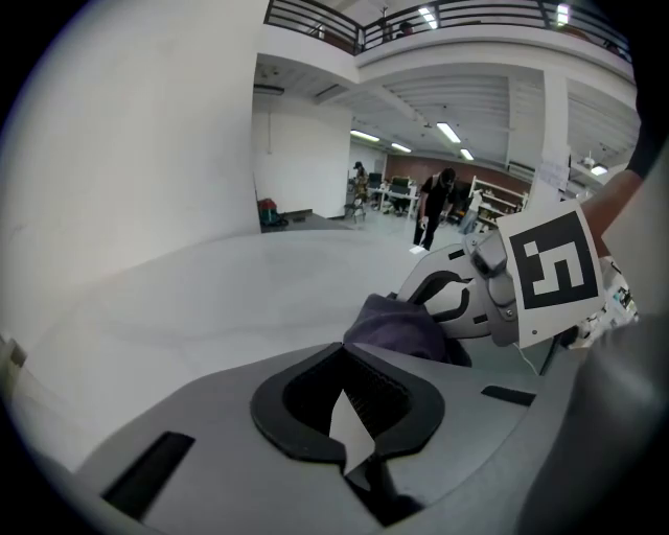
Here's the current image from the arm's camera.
**Question:** Tell me the distance from the viewpoint to the spot at (457, 142).
a. 282.6 centimeters b. 609.1 centimeters
**Answer:** a

**Question:** How far off is the cloth at (402, 327) from whoever took this picture?
a. 39.5 centimeters b. 7.5 centimeters c. 13.0 centimeters d. 22.7 centimeters
**Answer:** c

**Question:** At what distance from the camera does the spot at (419, 369) appear?
a. 6.6 centimeters b. 4.2 centimeters
**Answer:** a

**Question:** In this picture, how far from the camera is the spot at (286, 199)?
a. 175.5 centimeters b. 99.6 centimeters c. 309.2 centimeters
**Answer:** c

**Question:** Order the spot at (457, 318) and the spot at (312, 144) by distance to the camera: which is closest?
a. the spot at (457, 318) b. the spot at (312, 144)
**Answer:** a

**Question:** Kindly provide the distance between the spot at (457, 142) and the cloth at (402, 327).
a. 514.2 centimeters b. 343.2 centimeters
**Answer:** a

**Question:** the spot at (222, 156) further than 10 centimeters from cam
a. Yes b. No
**Answer:** a

